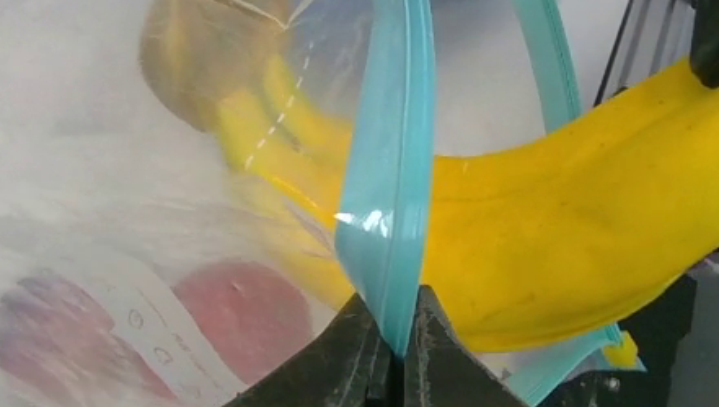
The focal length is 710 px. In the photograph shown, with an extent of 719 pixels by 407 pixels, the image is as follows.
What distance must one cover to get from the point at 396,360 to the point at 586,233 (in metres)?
0.064

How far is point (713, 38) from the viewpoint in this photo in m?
0.144

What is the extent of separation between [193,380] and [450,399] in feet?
0.866

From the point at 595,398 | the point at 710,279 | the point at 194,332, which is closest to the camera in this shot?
the point at 194,332

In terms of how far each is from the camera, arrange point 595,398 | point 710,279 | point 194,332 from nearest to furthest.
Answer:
point 194,332 → point 595,398 → point 710,279

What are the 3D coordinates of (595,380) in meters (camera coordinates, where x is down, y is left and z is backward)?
(0.126, -0.169, -0.488)

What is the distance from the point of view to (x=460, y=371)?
3.73 inches

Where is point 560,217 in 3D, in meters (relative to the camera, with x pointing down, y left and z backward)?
(0.003, -0.047, -0.160)

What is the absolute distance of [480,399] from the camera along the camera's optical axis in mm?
85

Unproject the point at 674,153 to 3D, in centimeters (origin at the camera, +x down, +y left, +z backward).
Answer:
(-1.1, -6.8, -14.7)

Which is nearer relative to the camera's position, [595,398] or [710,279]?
[595,398]

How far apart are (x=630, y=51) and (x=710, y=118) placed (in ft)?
1.891

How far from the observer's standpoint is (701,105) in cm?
14.9

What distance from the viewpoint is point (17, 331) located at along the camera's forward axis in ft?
1.136

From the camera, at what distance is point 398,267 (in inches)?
4.96

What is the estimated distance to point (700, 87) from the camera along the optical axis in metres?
0.153

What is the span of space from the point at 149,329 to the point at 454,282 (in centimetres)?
20.7

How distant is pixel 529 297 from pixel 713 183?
0.156ft

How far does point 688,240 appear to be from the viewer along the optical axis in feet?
0.485

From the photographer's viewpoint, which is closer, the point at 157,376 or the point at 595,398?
the point at 157,376

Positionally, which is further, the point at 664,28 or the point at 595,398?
the point at 664,28

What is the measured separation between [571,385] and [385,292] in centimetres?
39.9

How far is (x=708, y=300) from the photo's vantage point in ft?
1.862
